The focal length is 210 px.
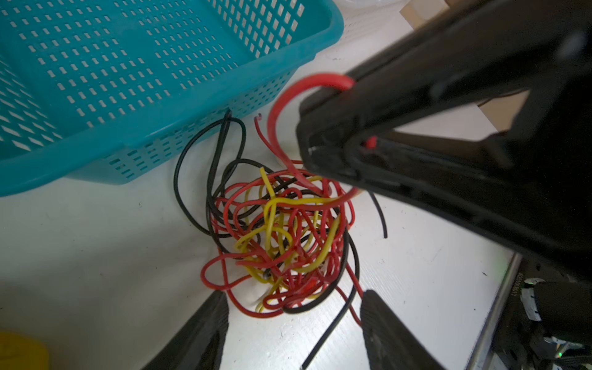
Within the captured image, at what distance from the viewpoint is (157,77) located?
0.726 feet

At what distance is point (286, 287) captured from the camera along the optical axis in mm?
147

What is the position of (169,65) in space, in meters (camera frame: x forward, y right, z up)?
(0.230, -0.141, 0.124)

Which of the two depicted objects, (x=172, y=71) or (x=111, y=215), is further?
(x=172, y=71)

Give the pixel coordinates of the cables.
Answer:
(281, 230)

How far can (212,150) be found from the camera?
21.6 cm

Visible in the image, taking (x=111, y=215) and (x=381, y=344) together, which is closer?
(x=381, y=344)

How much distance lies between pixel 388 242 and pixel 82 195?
30.2 centimetres

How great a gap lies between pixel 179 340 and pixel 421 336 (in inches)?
10.09

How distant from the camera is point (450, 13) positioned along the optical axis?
0.131 ft

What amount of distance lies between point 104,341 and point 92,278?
0.043 metres

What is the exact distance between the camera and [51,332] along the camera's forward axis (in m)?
0.139

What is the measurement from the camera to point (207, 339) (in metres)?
0.073

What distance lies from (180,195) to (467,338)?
348 millimetres

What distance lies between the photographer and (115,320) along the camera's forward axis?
0.151 metres

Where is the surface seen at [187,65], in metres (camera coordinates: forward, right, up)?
(0.237, -0.125, 0.128)

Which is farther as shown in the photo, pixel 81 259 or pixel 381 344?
pixel 81 259

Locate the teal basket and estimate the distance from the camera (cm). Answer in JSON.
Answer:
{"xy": [160, 128], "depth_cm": 10.3}

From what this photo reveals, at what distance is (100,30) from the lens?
218 millimetres
